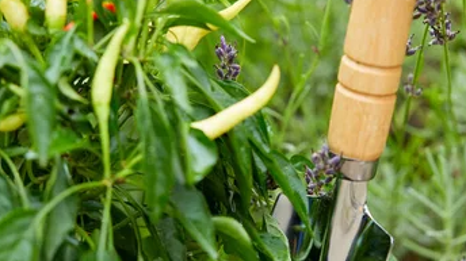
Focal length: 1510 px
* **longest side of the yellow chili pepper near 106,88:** 5.7 cm
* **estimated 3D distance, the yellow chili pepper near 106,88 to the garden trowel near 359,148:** 12.2 cm
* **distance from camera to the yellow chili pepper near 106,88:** 59.7 cm
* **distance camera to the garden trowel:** 65.7 cm
